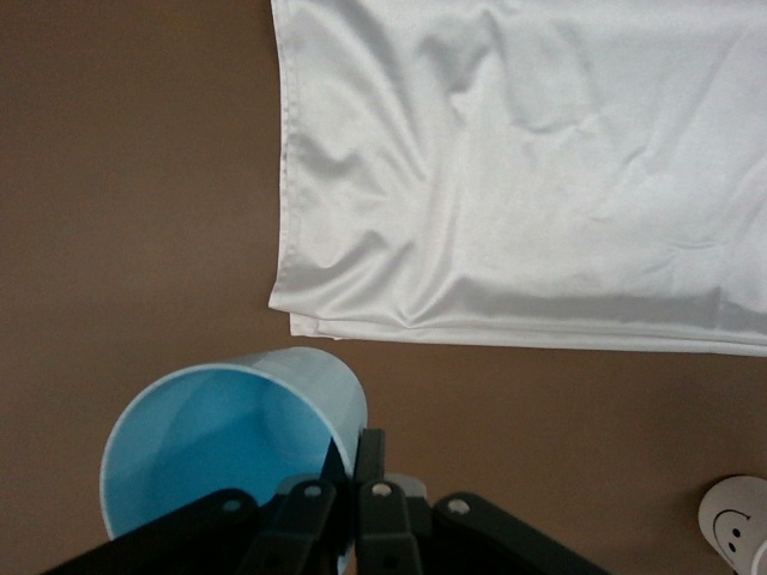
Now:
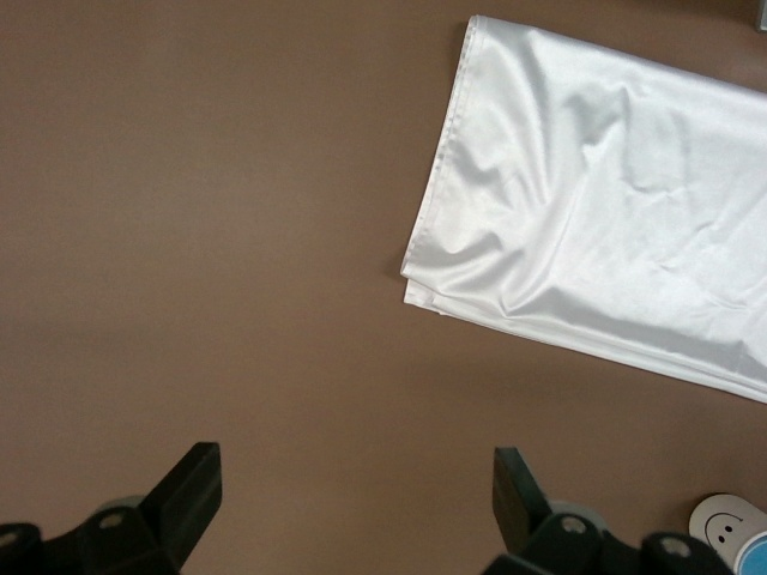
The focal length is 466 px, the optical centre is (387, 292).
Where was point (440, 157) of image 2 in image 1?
[284, 158]
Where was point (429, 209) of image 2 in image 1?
[290, 221]
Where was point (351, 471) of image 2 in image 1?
hidden
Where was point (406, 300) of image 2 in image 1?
[294, 332]
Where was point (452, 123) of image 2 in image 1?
[289, 114]
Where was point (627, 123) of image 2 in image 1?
[502, 54]
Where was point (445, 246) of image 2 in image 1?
[317, 261]
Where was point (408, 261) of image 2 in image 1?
[274, 291]
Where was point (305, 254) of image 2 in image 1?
[169, 308]
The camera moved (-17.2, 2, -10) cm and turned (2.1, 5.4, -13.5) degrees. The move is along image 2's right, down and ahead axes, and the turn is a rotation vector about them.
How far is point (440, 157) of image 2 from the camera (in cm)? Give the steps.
Match in image 1: (284, 158)
Lens distortion: small
Without the rotation = (284, 158) rotated by (-2.1, -5.4, 13.5) degrees = (272, 148)
Disparity in x = 272 - 440 = -168 px
Pixels from centre = 272 - 387 = -115 px
Depth = (focal length × move right - pixels from centre × move ahead) / disparity = (466 × (-17.2) - (-115) × (-10)) / (-168) = (-8015.2 - 1150) / (-168) = -9165.2 / (-168) = 54.6 cm
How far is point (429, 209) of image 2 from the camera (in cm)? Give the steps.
Match in image 1: (290, 221)
Lens distortion: small
Without the rotation = (290, 221) rotated by (-2.1, -5.4, 13.5) degrees = (262, 211)
Disparity in x = 262 - 429 = -167 px
Pixels from centre = 262 - 387 = -125 px
Depth = (focal length × move right - pixels from centre × move ahead) / disparity = (466 × (-17.2) - (-125) × (-10)) / (-167) = (-8015.2 - 1250) / (-167) = -9265.2 / (-167) = 55.5 cm
